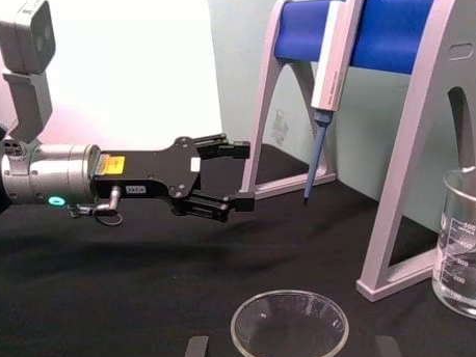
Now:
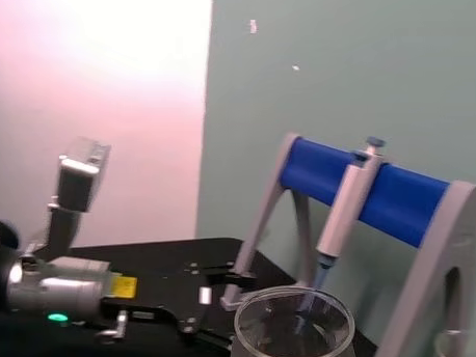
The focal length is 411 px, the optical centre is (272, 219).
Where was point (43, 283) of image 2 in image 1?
[32, 167]
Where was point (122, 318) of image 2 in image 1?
[114, 193]
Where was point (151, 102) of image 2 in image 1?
[150, 17]
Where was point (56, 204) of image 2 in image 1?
[7, 70]
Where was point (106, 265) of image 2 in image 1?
[91, 145]
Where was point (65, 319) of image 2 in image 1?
[64, 202]
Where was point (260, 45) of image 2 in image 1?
out of view
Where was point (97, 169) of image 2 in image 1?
[30, 20]
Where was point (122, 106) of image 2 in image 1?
[122, 26]
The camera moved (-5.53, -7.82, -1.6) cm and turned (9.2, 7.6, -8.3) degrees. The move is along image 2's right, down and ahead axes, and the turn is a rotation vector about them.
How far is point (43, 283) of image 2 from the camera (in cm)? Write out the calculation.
In image 1: (32, 167)
Lens distortion: small
Corrected for the turn = (32, 167) rotated by (-9.2, -7.6, 8.3) degrees = (-37, 191)
Parallax in y = 191 − 283 = -92 px
Pixels from centre = 191 − 219 = -28 px
Depth = (focal length × move down − pixels from centre × move ahead) / parallax = (411 × (-7.82) − (-28) × (-1.6)) / (-92) = (-3214.02 − 44.8) / (-92) = -3258.82 / (-92) = 35.4 cm
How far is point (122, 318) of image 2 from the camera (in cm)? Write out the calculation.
In image 1: (114, 193)
Lens distortion: small
Corrected for the turn = (114, 193) rotated by (-9.2, -7.6, 8.3) degrees = (49, 231)
Parallax in y = 231 − 318 = -87 px
Pixels from centre = 231 − 219 = 12 px
Depth = (focal length × move down − pixels from centre × move ahead) / parallax = (411 × (-7.82) − 12 × (-1.6)) / (-87) = (-3214.02 − (-19.2)) / (-87) = -3194.82 / (-87) = 36.7 cm
